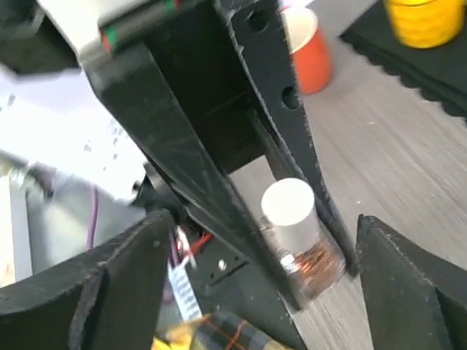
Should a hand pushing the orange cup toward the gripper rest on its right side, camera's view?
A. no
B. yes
B
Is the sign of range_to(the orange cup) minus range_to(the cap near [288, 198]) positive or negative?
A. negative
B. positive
B
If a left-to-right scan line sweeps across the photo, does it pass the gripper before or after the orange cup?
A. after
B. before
B
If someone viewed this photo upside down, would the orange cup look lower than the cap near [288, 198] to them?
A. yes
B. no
A
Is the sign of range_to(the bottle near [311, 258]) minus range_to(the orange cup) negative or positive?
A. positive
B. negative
B
